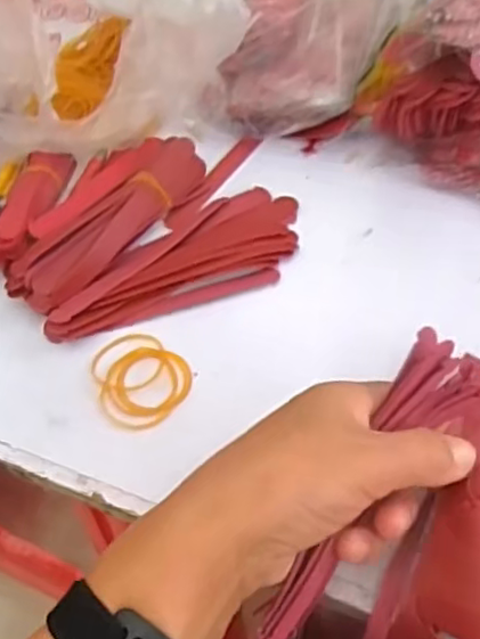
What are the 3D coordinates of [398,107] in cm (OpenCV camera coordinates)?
(10.6, -14.3, 49.4)

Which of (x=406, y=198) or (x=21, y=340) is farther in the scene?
(x=406, y=198)

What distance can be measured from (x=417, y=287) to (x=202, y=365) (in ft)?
0.478

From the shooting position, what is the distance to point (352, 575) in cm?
35.2

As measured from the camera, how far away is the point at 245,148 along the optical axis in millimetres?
546

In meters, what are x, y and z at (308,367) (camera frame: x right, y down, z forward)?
(0.041, 0.029, 0.430)

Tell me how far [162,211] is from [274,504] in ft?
0.899

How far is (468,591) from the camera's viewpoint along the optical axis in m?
0.312

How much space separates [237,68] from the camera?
1.720ft

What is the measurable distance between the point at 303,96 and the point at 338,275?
13.6cm

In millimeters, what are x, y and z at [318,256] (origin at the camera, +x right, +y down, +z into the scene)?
(51, -41, 474)

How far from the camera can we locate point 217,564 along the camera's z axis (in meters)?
0.271

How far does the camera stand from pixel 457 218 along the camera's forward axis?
487 mm

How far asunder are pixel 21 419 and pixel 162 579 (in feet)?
0.599

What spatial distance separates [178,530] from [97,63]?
438mm

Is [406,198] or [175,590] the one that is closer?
[175,590]

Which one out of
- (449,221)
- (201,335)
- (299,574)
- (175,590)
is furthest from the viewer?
(449,221)

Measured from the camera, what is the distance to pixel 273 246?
480mm

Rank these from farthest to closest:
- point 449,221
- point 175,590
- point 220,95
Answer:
point 220,95 > point 449,221 > point 175,590

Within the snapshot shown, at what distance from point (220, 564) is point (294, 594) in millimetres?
55

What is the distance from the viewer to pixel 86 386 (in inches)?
16.64

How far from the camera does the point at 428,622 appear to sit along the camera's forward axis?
323 millimetres

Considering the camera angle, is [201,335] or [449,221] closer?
[201,335]
